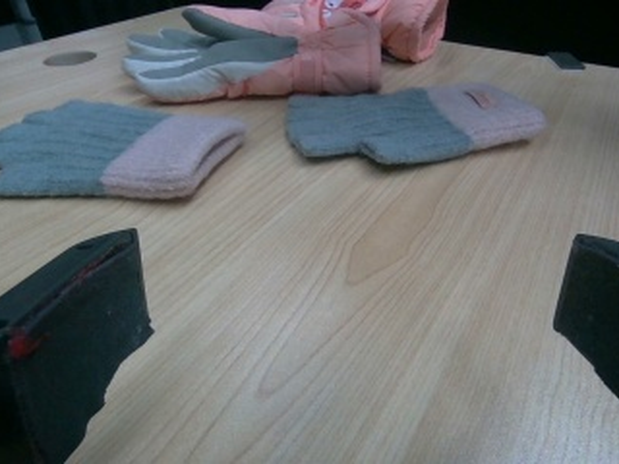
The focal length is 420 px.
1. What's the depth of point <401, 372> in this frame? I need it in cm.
approximately 14.3 cm
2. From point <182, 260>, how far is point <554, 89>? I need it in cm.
approximately 32.8 cm
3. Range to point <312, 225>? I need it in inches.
approximately 8.1 in
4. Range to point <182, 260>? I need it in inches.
approximately 7.4 in
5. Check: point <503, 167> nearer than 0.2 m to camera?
no
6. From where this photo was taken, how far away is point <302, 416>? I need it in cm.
approximately 13.2 cm
